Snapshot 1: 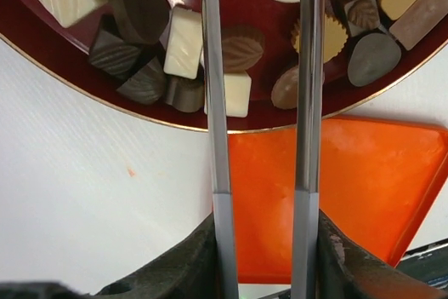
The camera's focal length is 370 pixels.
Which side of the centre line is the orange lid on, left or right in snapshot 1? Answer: Right
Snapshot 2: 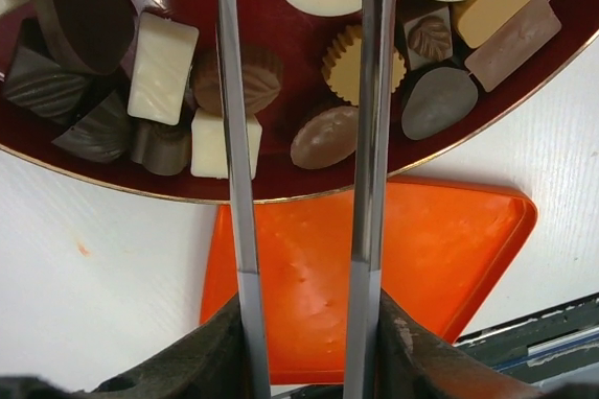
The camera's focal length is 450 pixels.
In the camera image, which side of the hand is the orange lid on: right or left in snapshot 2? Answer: Right
